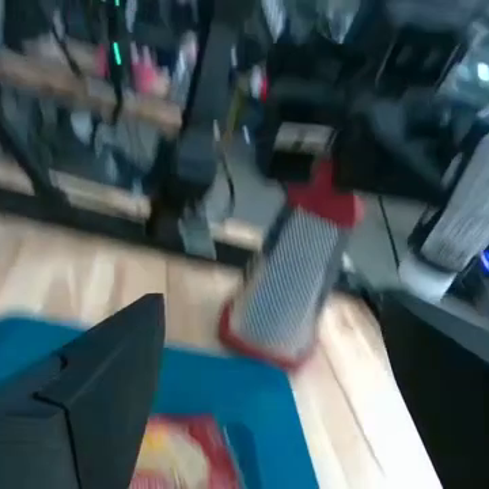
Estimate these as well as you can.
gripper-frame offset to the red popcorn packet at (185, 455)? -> left by 57 mm, down by 227 mm, forward by 172 mm
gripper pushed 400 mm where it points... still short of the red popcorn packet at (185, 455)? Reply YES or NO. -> NO
